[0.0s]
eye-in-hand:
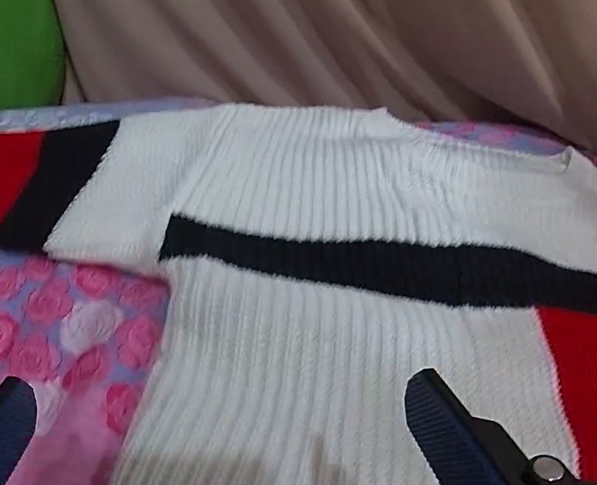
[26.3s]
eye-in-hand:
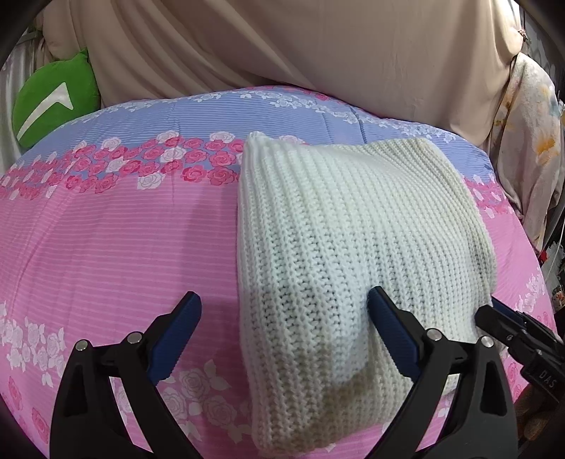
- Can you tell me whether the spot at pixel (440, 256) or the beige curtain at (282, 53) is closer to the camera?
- The spot at pixel (440, 256)
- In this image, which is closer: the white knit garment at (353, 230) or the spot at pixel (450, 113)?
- The white knit garment at (353, 230)
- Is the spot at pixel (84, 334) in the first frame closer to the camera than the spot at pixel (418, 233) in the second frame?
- No
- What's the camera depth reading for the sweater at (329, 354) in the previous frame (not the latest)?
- 22.5 cm
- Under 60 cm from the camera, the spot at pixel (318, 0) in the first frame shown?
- Yes
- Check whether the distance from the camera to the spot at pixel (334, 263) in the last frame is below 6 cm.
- No
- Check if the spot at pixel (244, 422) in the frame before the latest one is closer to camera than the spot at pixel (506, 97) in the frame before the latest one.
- Yes
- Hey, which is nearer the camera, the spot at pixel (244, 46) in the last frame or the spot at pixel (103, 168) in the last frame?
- The spot at pixel (103, 168) in the last frame
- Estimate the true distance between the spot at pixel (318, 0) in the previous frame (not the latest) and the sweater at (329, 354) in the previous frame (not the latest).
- 31.9 cm
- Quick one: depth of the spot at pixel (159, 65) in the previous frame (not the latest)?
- 44.2 cm
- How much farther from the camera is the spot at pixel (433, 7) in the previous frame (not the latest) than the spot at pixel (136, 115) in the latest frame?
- 9.2 cm
